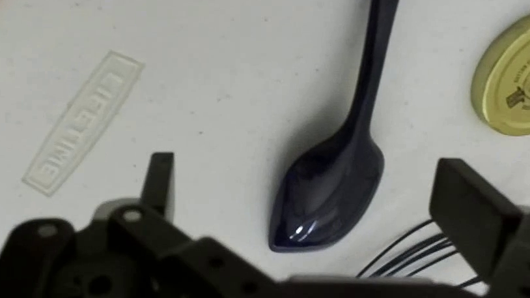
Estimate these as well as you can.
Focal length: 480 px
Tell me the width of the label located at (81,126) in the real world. 1.8 cm
